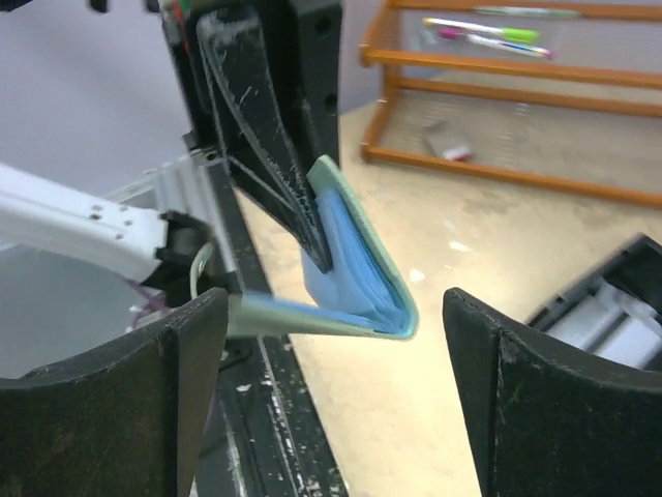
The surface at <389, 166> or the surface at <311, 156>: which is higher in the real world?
The surface at <311, 156>
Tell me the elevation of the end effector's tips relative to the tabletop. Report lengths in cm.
34.0 centimetres
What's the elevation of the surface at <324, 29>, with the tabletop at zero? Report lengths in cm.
38.4 centimetres
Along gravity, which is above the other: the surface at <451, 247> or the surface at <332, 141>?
The surface at <332, 141>
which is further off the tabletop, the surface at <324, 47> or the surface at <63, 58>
The surface at <324, 47>
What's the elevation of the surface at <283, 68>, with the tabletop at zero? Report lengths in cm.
37.4 centimetres
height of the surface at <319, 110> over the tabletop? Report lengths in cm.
35.6 centimetres
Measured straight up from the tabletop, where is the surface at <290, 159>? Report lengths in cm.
34.4 centimetres
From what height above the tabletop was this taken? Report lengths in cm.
47.4 centimetres
